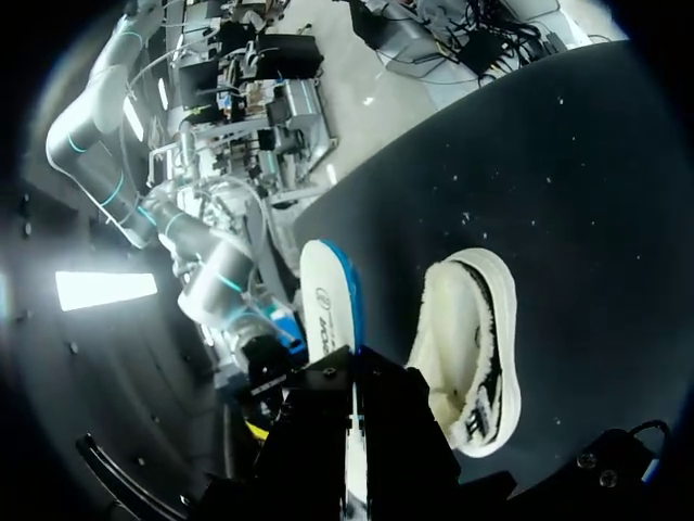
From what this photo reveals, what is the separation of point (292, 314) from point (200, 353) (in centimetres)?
463.8

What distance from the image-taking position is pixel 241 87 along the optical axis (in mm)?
1381

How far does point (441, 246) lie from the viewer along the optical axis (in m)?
0.228

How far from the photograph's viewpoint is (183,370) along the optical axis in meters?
3.478

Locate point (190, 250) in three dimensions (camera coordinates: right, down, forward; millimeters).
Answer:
(-307, -31, 351)

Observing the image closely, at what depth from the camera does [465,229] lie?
19.6cm

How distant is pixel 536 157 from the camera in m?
0.114

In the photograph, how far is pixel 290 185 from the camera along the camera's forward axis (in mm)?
2741

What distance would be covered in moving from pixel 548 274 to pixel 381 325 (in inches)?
11.61

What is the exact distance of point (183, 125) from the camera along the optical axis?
1.113 m

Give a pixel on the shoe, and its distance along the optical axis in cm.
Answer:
(472, 348), 21.1 cm

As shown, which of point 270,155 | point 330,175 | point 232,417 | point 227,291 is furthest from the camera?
point 232,417

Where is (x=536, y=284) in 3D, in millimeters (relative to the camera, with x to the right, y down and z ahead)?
(151, 15, 145)

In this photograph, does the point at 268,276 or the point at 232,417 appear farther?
the point at 232,417

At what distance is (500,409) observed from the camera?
15.4 centimetres

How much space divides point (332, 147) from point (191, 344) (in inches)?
199.38

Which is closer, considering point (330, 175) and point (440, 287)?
point (440, 287)

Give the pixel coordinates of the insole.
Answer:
(328, 310)

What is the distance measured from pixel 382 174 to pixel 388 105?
111.7 centimetres
